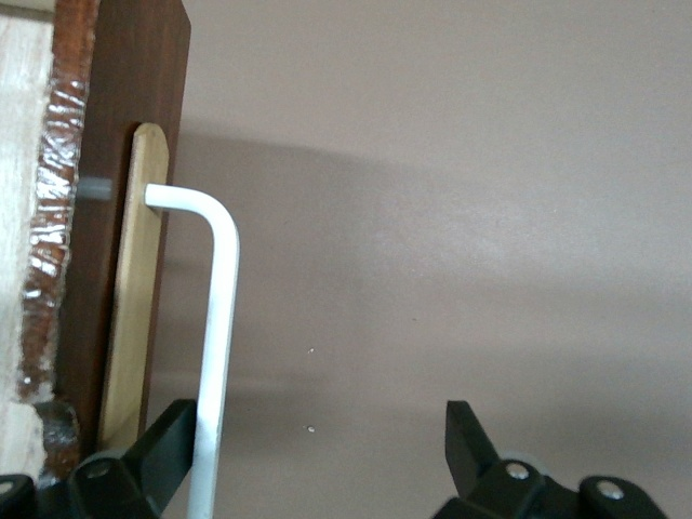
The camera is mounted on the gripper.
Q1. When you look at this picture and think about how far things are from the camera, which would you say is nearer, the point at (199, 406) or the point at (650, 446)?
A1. the point at (199, 406)

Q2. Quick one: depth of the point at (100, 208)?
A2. 11.7 centimetres

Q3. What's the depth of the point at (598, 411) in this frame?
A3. 31.7 centimetres

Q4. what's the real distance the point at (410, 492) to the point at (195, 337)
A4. 18.8 centimetres

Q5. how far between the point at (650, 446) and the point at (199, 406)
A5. 34.8 centimetres

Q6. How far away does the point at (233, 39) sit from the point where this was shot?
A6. 29.9 centimetres

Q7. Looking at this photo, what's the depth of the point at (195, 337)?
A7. 28.7 centimetres

